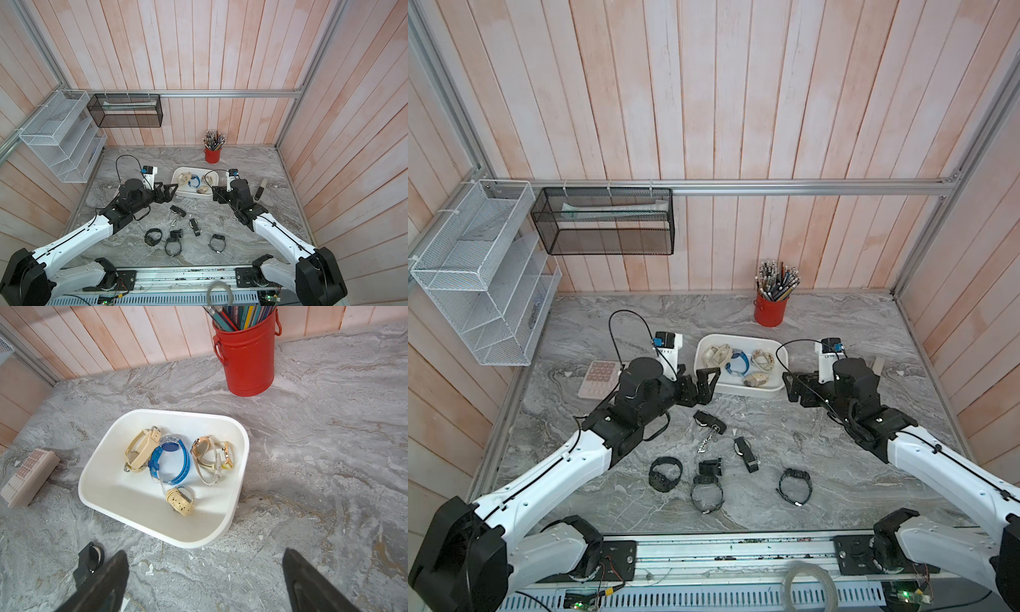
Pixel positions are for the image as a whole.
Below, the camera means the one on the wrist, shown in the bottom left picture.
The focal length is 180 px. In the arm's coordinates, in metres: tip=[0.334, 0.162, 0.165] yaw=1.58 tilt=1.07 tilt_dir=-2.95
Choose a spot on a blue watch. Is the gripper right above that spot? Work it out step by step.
Blue watch: at (170, 447)
Where the gripper would land: (247, 575)
Error right in the picture ≈ -0.110 m
Error up in the picture ≈ 0.180 m
Picture right, in the arm's axes = (cos(yaw), sin(yaw)) = (cos(1.58), sin(1.58)) = (-0.009, 1.000)
Picture up, in the arm's axes = (-sin(yaw), cos(yaw)) = (-1.000, -0.009)
Move = error right × picture right + error up × picture up = -0.110 × (-0.009, 1.000) + 0.180 × (-1.000, -0.009) = (-0.179, -0.112) m
Target = tip + move = (0.334, 0.162) + (-0.179, -0.112) = (0.155, 0.050) m
Distance to move = √((-0.179)² + (-0.112)²) = 0.211 m
Lined up (within 0.02 m)? 0.211 ≥ 0.02, so no
